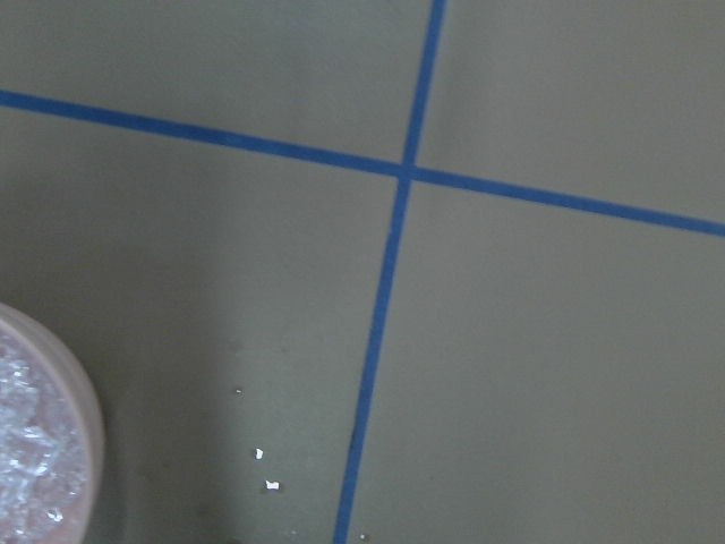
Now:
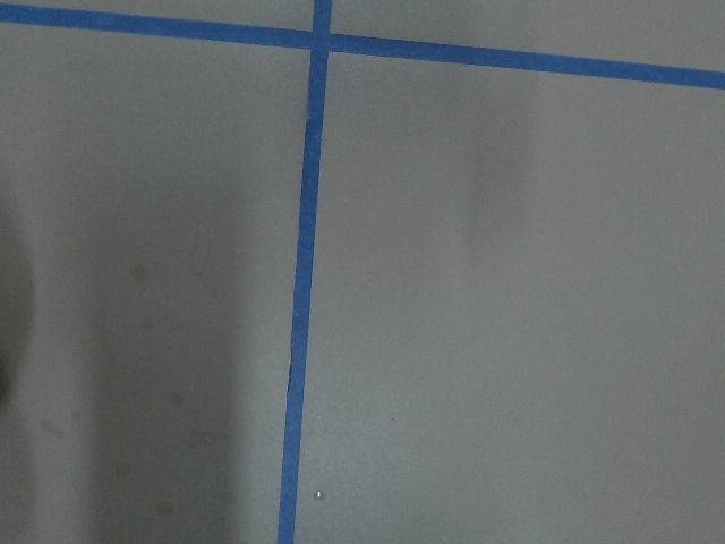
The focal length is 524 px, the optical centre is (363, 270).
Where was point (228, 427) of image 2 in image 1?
[298, 480]
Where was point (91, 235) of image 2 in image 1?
[200, 314]
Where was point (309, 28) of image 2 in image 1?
[399, 162]
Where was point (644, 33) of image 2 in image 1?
[652, 185]
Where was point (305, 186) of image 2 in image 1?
[380, 286]
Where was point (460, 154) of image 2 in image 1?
[505, 269]
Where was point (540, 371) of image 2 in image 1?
[553, 445]
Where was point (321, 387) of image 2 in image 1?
[378, 449]
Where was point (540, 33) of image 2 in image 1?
[575, 179]
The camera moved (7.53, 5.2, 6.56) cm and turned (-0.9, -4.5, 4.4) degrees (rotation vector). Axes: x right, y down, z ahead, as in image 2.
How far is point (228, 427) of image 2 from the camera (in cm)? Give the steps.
In image 1: (298, 480)
Lens distortion: small
With the camera's turn undone = (298, 480) rotated by (0.9, 4.5, -4.4) degrees = (355, 472)
Shift in x = 355 − 228 = 127 px
Pixels from centre = 355 − 363 = -8 px
Depth = (focal length × move right − pixels from centre × move ahead) ÷ shift = (524 × 7.53 − (-8) × 6.56) ÷ 127 = (3945.72 − (-52.48)) ÷ 127 = 3998.2 ÷ 127 = 31.5 cm
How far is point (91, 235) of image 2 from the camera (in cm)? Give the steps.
In image 1: (200, 314)
Lens distortion: small
With the camera's turn undone = (200, 314) rotated by (0.9, 4.5, -4.4) degrees = (248, 315)
Shift in x = 248 − 91 = 157 px
Pixels from centre = 248 − 363 = -115 px
Depth = (focal length × move right − pixels from centre × move ahead) ÷ shift = (524 × 7.53 − (-115) × 6.56) ÷ 157 = (3945.72 − (-754.4)) ÷ 157 = 4700.12 ÷ 157 = 29.9 cm
